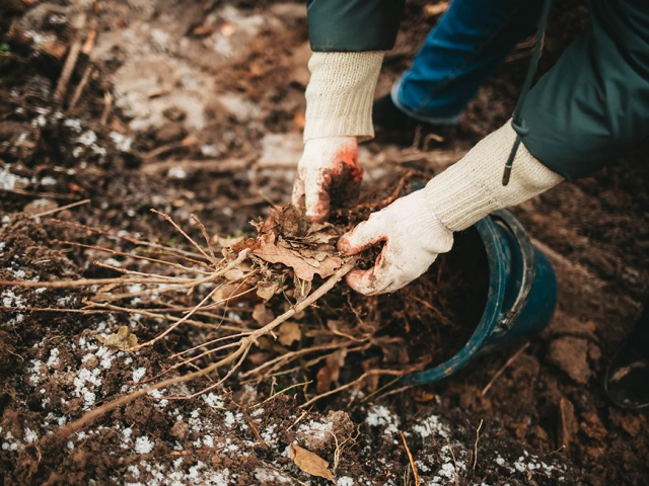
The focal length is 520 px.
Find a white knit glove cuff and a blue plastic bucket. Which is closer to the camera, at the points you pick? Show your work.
White knit glove cuff: at (486, 181), depth ≈ 54.4 cm
Blue plastic bucket: at (505, 295), depth ≈ 69.3 cm
Compare the depths: 54.4 < 69.3
Answer: white knit glove cuff
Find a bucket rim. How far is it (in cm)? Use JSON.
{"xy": [488, 313], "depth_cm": 60.8}
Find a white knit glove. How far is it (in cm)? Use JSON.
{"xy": [443, 212], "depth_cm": 56.6}
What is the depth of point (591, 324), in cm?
82.3
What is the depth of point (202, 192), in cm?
89.6
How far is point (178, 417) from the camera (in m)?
0.580
